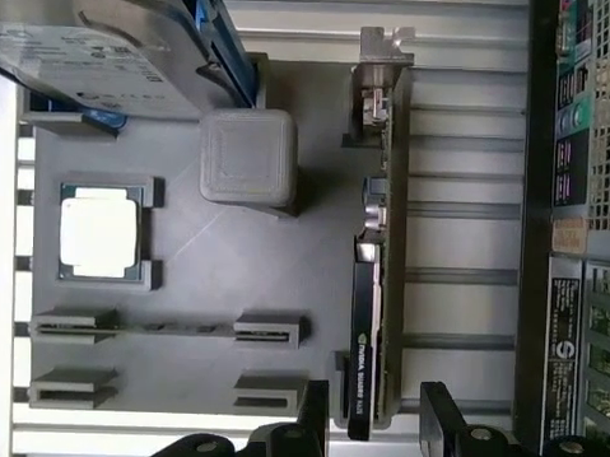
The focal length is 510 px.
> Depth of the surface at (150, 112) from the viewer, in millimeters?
280 mm
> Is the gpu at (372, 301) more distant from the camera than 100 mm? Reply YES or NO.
YES
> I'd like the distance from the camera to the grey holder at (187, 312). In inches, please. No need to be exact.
12 in
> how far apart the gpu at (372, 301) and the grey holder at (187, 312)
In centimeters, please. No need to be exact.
13 cm
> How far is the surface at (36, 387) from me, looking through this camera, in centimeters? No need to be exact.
28 cm
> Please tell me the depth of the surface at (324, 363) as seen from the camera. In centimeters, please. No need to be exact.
29 cm
